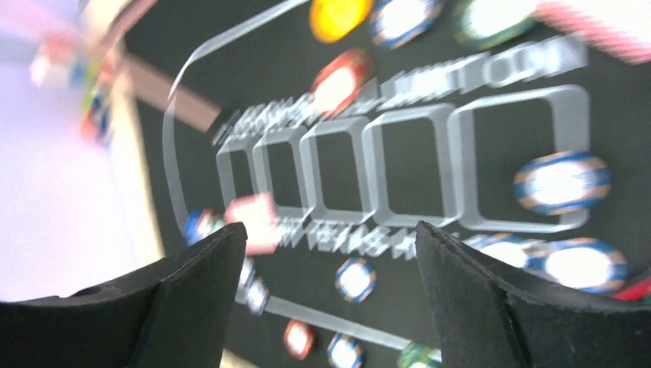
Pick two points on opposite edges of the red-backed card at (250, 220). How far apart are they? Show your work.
Actual size ≈ 7.6 cm
Opposite edges: (245, 197), (259, 254)
Apparent size = √((259 - 245)² + (254 - 197)²) = 59 px
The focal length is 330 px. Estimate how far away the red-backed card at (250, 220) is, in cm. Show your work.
Depth = focal length × actual size / apparent size = 330 × 7.6 / 59 = 42.5 cm
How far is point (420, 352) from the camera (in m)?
0.309
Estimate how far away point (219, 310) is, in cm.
11.7
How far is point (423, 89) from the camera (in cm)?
26.1
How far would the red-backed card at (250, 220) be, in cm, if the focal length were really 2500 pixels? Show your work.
Depth = focal length × actual size / apparent size = 2500 × 7.6 / 59 = 322.0 cm
